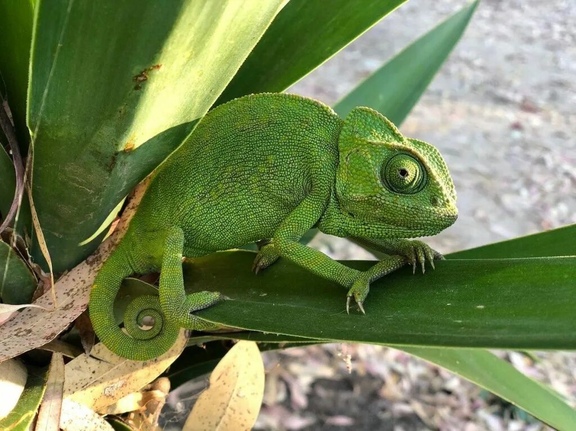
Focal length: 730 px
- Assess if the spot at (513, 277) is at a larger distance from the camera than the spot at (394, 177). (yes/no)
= No.
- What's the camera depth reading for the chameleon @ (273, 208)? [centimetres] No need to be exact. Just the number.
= 25
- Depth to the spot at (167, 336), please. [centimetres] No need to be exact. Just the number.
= 24
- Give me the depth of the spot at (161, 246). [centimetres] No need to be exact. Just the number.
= 24
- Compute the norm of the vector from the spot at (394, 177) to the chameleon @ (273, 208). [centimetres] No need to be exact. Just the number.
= 4
